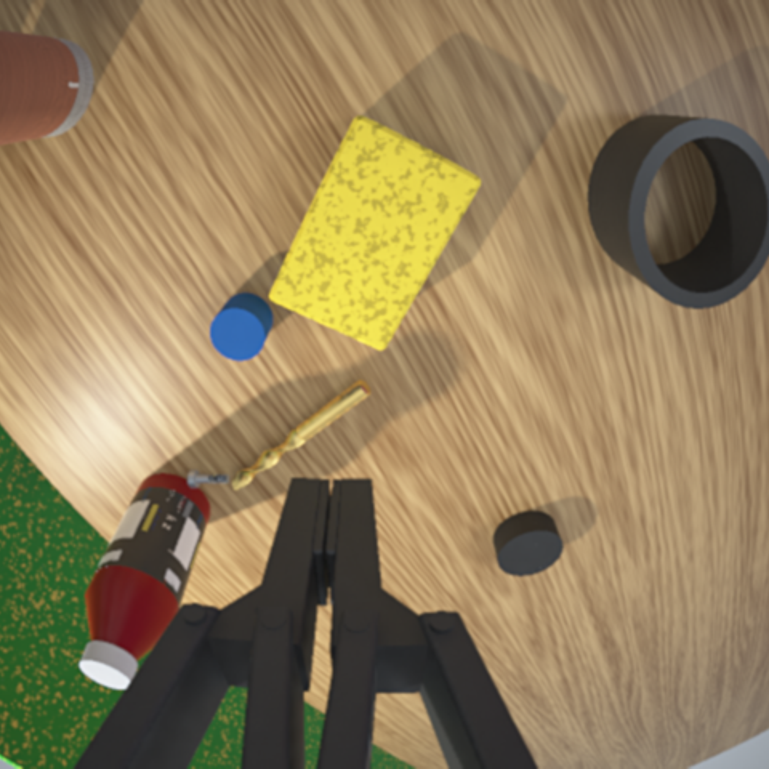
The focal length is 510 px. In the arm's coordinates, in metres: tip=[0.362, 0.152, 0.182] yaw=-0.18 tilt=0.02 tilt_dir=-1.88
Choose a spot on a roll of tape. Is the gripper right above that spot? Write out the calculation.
Roll of tape: pixel (729, 226)
Spot straight below the gripper: (350, 329)
Error right in the picture ≈ 0.204 m
Error up in the picture ≈ 0.057 m
Picture right, in the arm's axes = (cos(yaw), sin(yaw)) = (cos(-0.18), sin(-0.18)) = (0.984, -0.179)
Picture up, in the arm's axes = (-sin(yaw), cos(yaw)) = (0.179, 0.984)
Move = error right × picture right + error up × picture up = 0.204 × (0.984, -0.179) + 0.057 × (0.179, 0.984) = (0.211, 0.020) m
Target = tip + move = (0.362, 0.152) + (0.211, 0.020) = (0.573, 0.172) m
Length of the move = √(0.211² + 0.020²) = 0.212 m
Lined up (within 0.02 m)? 0.212 ≥ 0.02, so no
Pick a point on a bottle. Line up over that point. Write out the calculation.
Bottle: pixel (143, 575)
Spot straight below the gripper: (350, 329)
Error right in the picture ≈ -0.118 m
Error up in the picture ≈ -0.124 m
Picture right, in the arm's axes = (cos(yaw), sin(yaw)) = (cos(-0.18), sin(-0.18)) = (0.984, -0.179)
Picture up, in the arm's axes = (-sin(yaw), cos(yaw)) = (0.179, 0.984)
Move = error right × picture right + error up × picture up = -0.118 × (0.984, -0.179) + (-0.124) × (0.179, 0.984) = (-0.138, -0.101) m
Target = tip + move = (0.362, 0.152) + (-0.138, -0.101) = (0.224, 0.051) m
Length of the move = √((-0.138)² + (-0.101)²) = 0.171 m
Lined up before moving (within 0.02 m)? 0.171 ≥ 0.02, so no
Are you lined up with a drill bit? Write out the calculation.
Drill bit: pixel (305, 430)
Spot straight below the gripper: (350, 329)
Error right in the picture ≈ -0.030 m
Error up in the picture ≈ -0.077 m
Picture right, in the arm's axes = (cos(yaw), sin(yaw)) = (cos(-0.18), sin(-0.18)) = (0.984, -0.179)
Picture up, in the arm's axes = (-sin(yaw), cos(yaw)) = (0.179, 0.984)
Move = error right × picture right + error up × picture up = -0.030 × (0.984, -0.179) + (-0.077) × (0.179, 0.984) = (-0.043, -0.070) m
Target = tip + move = (0.362, 0.152) + (-0.043, -0.070) = (0.319, 0.082) m
Length of the move = √((-0.043)² + (-0.070)²) = 0.082 m
Lined up (within 0.02 m)? 0.082 ≥ 0.02, so no
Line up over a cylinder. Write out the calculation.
Cylinder: pixel (241, 327)
Spot straight below the gripper: (350, 329)
Error right in the picture ≈ -0.056 m
Error up in the picture ≈ -0.005 m
Picture right, in the arm's axes = (cos(yaw), sin(yaw)) = (cos(-0.18), sin(-0.18)) = (0.984, -0.179)
Picture up, in the arm's axes = (-sin(yaw), cos(yaw)) = (0.179, 0.984)
Move = error right × picture right + error up × picture up = -0.056 × (0.984, -0.179) + (-0.005) × (0.179, 0.984) = (-0.056, 0.005) m
Target = tip + move = (0.362, 0.152) + (-0.056, 0.005) = (0.306, 0.157) m
Length of the move = √((-0.056)² + 0.005²) = 0.056 m
Lined up before moving (within 0.02 m)? 0.056 ≥ 0.02, so no
